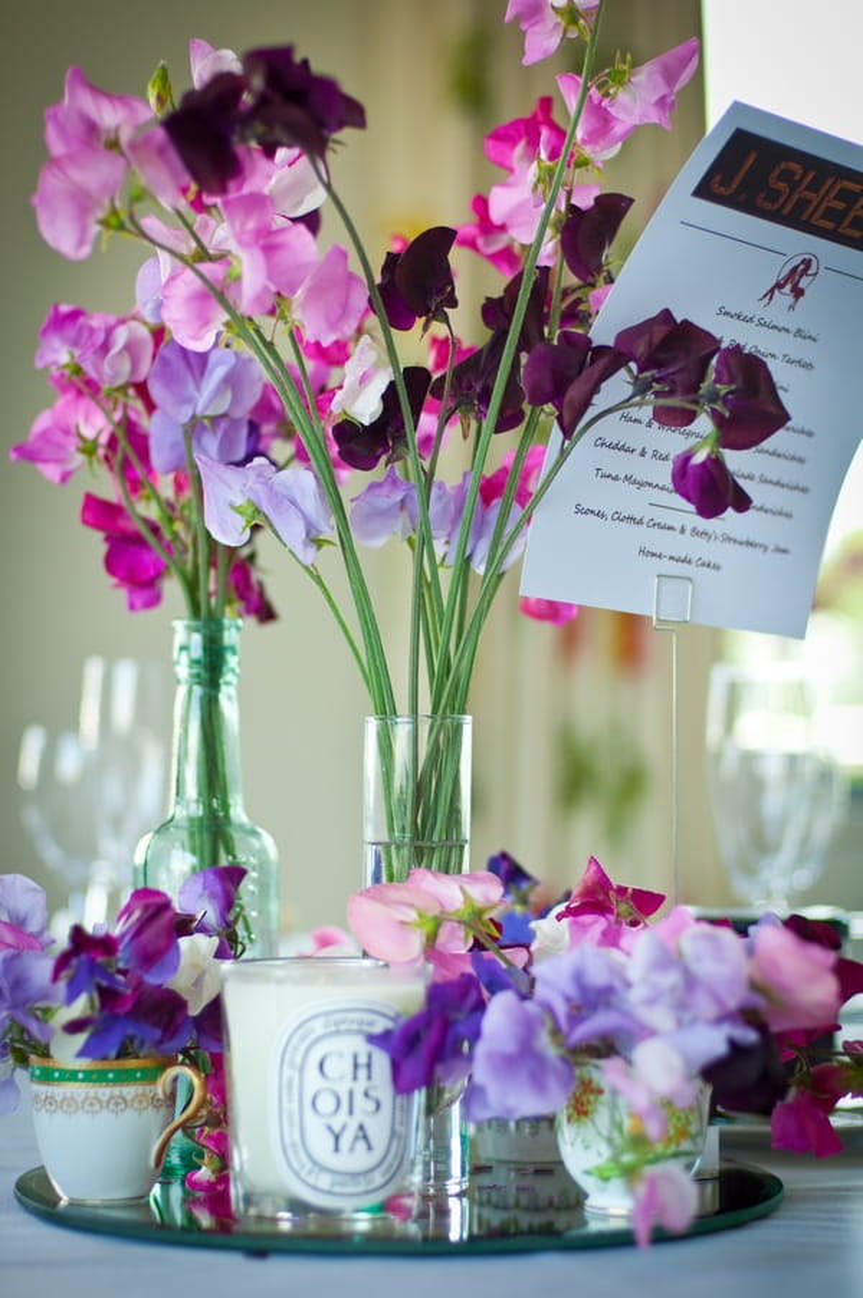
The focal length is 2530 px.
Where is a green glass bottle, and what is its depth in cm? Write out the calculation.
Position in the image: (210, 785)
Opposite edges: (193, 618), (245, 955)
Size in pixels = √((245 - 193)² + (955 - 618)²) = 341 px
Actual size ≈ 17.9 cm
Depth = focal length · actual size / size in pixels = 2530 · 17.9 / 341 = 132.8 cm
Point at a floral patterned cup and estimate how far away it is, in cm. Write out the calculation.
Position in the image: (108, 1121)
Opposite edges: (39, 1152), (203, 1081)
Size in pixels = √((203 - 39)² + (1152 - 1081)²) = 179 px
Actual size ≈ 7.2 cm
Depth = focal length · actual size / size in pixels = 2530 · 7.2 / 179 = 101.8 cm
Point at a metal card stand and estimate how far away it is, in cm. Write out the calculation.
Position in the image: (670, 621)
Opposite edges: (670, 575), (676, 903)
Size in pixels = √((676 - 670)² + (903 - 575)²) = 328 px
Actual size ≈ 15.9 cm
Depth = focal length · actual size / size in pixels = 2530 · 15.9 / 328 = 122.6 cm
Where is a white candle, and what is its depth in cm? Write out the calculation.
Position in the image: (317, 1084)
Opposite edges: (317, 958), (317, 1211)
Size in pixels = 1211 - 958 = 253 px
Actual size ≈ 9.8 cm
Depth = focal length · actual size / size in pixels = 2530 · 9.8 / 253 = 98.0 cm
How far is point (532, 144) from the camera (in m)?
1.219
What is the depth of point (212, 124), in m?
0.983
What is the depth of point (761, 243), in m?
1.198
